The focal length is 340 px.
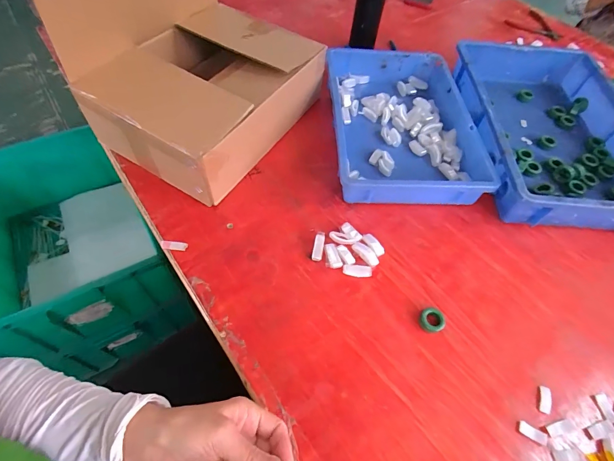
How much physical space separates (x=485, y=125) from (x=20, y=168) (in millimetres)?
1241

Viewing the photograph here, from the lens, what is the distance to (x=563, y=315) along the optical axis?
0.468 metres

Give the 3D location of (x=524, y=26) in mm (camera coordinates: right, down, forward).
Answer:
(626, -586, 984)

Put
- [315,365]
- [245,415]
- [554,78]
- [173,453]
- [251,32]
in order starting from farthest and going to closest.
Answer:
[554,78] > [251,32] > [315,365] > [245,415] > [173,453]

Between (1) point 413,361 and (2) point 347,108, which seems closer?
(1) point 413,361

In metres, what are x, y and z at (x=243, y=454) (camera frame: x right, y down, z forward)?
(-0.052, 0.183, 0.279)

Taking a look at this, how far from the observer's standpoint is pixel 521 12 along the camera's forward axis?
3.258ft

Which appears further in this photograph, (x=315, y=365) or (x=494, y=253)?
(x=494, y=253)

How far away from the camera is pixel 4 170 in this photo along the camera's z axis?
1.004 m

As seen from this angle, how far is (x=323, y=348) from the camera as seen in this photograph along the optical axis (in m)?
0.421

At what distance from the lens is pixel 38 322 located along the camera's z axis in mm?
717

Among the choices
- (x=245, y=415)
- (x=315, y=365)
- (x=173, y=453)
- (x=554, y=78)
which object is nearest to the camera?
(x=173, y=453)

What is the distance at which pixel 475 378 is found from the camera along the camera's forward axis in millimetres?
415

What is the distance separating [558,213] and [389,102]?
350mm

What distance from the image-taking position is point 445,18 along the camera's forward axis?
37.68 inches

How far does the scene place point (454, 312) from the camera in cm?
46.3

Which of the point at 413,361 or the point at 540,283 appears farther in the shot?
the point at 540,283

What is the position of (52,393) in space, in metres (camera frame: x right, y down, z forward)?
(-0.240, 0.154, 0.322)

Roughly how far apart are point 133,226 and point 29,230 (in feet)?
0.929

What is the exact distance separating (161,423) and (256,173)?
388 millimetres

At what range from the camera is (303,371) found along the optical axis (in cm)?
40.5

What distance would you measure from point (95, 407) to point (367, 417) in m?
0.274

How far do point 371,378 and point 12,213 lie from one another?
1195 mm
